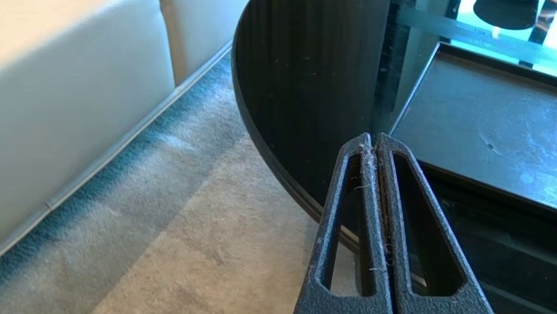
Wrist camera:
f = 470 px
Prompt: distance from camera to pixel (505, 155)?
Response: Approx. 51.2 cm.

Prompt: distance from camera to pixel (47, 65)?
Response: Approx. 75.9 cm.

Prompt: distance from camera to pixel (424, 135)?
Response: Approx. 53.6 cm.

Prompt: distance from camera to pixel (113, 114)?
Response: Approx. 94.0 cm.

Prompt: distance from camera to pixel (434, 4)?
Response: Approx. 76.8 cm.

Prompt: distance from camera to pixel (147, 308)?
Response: Approx. 87.5 cm.

